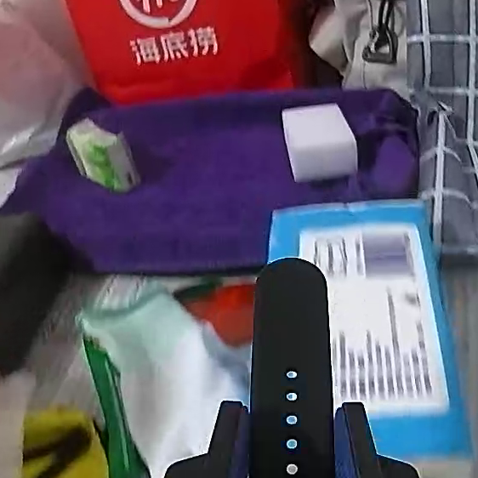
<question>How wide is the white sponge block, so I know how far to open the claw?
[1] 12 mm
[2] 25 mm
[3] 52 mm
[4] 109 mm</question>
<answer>3</answer>
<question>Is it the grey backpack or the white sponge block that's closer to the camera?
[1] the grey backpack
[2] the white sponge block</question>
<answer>2</answer>
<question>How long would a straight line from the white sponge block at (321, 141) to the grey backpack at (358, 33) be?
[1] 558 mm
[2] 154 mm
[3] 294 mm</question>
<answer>2</answer>
